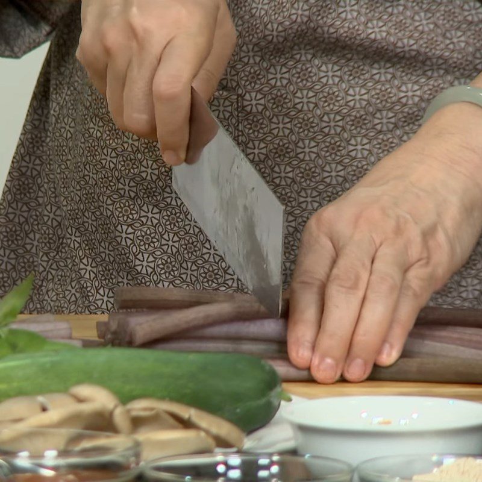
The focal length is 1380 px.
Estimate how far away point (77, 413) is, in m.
0.576
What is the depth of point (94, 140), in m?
1.080
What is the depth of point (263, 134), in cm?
105.4
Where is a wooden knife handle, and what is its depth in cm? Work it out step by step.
Location: (199, 128)
Endpoints: (194, 162), (202, 97)
Size in pixels = sqrt((202 - 194)^2 + (162 - 97)^2) = 65 px
Actual size: about 3.9 cm
Depth = focal length * actual size / size in pixels = 1380 * 3.9 / 65 = 82.8 cm
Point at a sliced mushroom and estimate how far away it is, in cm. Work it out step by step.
Location: (196, 420)
Endpoints: (138, 398), (244, 439)
Size in pixels = sqrt((244 - 138)^2 + (439 - 398)^2) = 114 px
Actual size: about 4.9 cm
Depth = focal length * actual size / size in pixels = 1380 * 4.9 / 114 = 59.3 cm
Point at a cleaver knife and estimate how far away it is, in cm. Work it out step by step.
Location: (232, 205)
Endpoints: (192, 89), (279, 315)
Size in pixels = sqrt((279 - 192)^2 + (315 - 89)^2) = 242 px
Actual size: about 14.1 cm
Depth = focal length * actual size / size in pixels = 1380 * 14.1 / 242 = 80.4 cm
